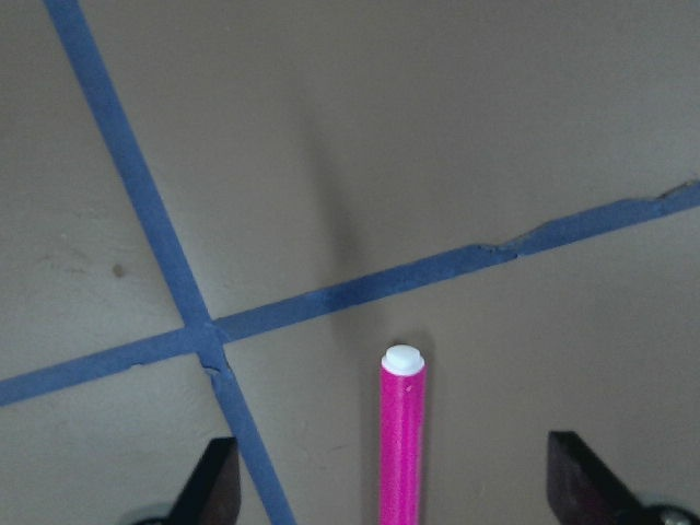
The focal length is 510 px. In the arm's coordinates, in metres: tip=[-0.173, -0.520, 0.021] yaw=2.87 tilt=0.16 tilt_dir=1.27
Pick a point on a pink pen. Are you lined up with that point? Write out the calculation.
Pink pen: at (401, 363)
Spot straight below the gripper: (386, 406)
Offset right in the image: about 0.005 m
Offset up in the image: about 0.018 m
Image right, in the arm's axes = (cos(yaw), sin(yaw)) = (cos(2.87), sin(2.87)) = (-0.963, 0.268)
Image up, in the arm's axes = (-sin(yaw), cos(yaw)) = (-0.268, -0.963)
Move = offset right * image right + offset up * image up = 0.005 * (-0.963, 0.268) + 0.018 * (-0.268, -0.963) = (-0.010, -0.016) m
Goal = tip + move = (-0.173, -0.520) + (-0.010, -0.016) = (-0.183, -0.536) m
Distance to move = sqrt((-0.010)^2 + (-0.016)^2) = 0.019 m
Lined up (within 0.02 m)? 0.019 < 0.02, so yes
